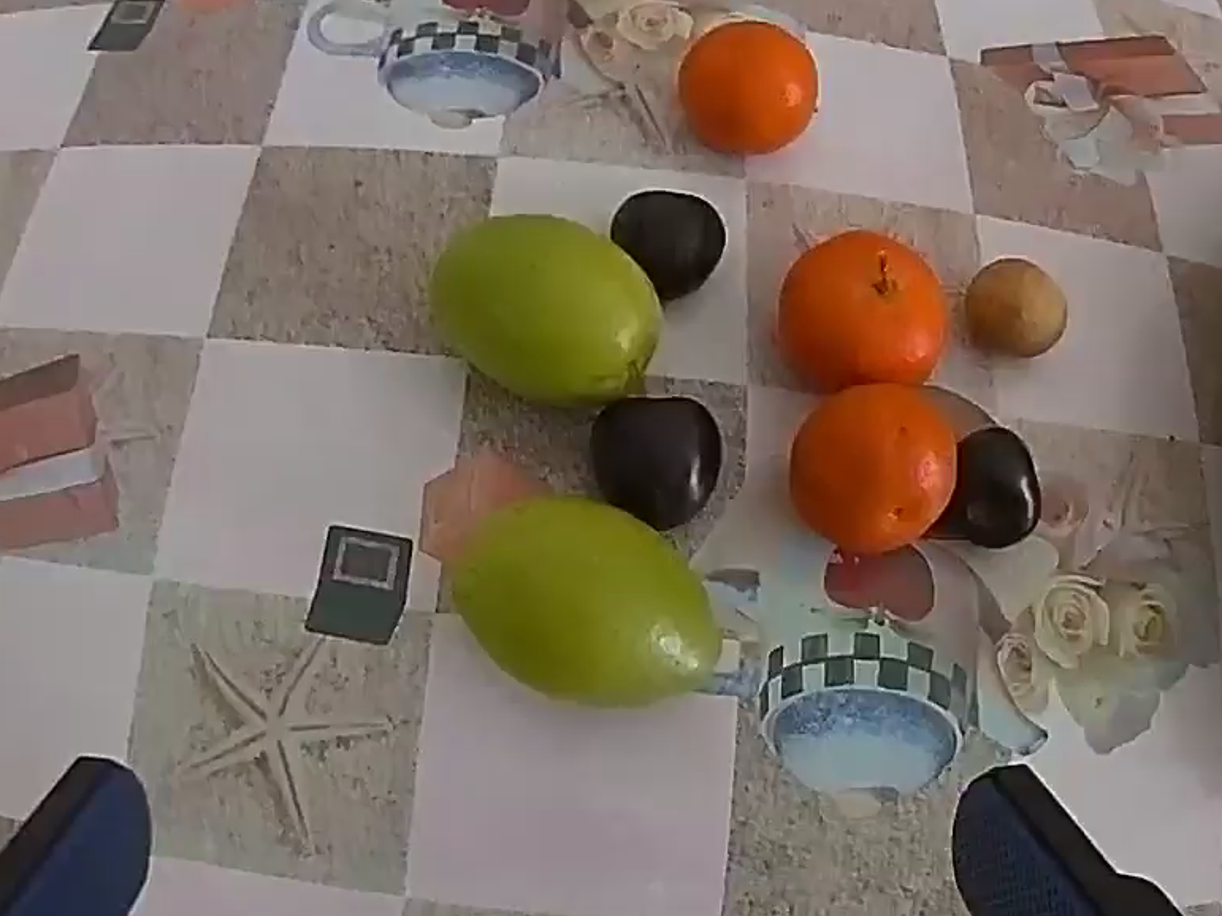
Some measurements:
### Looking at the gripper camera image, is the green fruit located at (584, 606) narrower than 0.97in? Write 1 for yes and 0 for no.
0

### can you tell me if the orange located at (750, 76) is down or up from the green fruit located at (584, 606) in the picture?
up

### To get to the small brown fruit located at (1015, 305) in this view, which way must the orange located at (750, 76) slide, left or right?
right

